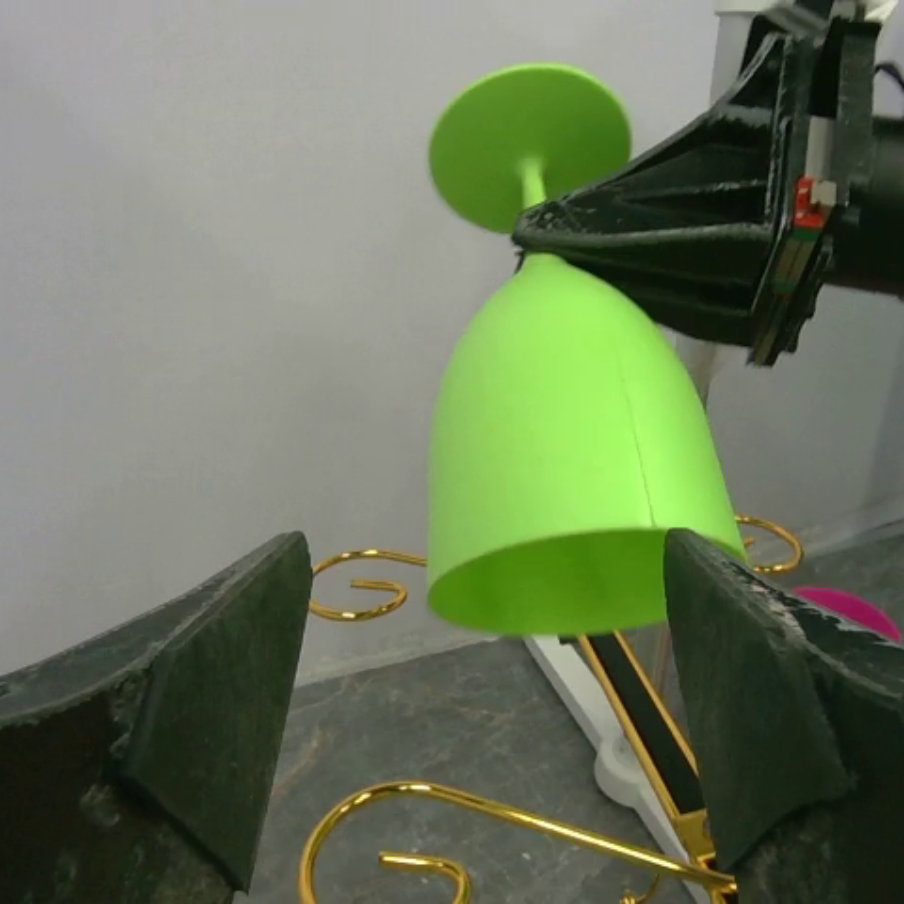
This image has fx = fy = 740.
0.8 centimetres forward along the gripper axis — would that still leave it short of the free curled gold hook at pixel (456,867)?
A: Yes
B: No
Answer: A
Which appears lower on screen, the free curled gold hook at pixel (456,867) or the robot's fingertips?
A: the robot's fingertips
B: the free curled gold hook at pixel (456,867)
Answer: B
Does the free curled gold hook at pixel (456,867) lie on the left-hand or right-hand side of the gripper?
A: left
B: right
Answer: A
